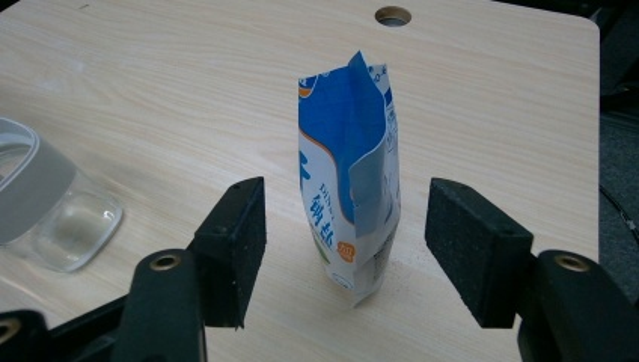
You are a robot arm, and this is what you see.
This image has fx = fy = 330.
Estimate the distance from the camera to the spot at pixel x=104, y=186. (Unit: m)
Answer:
0.315
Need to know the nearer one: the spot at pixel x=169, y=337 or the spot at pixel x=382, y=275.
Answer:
spot at pixel x=169, y=337
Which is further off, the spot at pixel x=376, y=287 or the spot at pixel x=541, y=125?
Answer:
spot at pixel x=541, y=125
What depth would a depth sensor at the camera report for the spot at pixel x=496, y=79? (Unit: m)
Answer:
0.371
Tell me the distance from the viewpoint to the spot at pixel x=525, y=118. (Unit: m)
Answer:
0.339
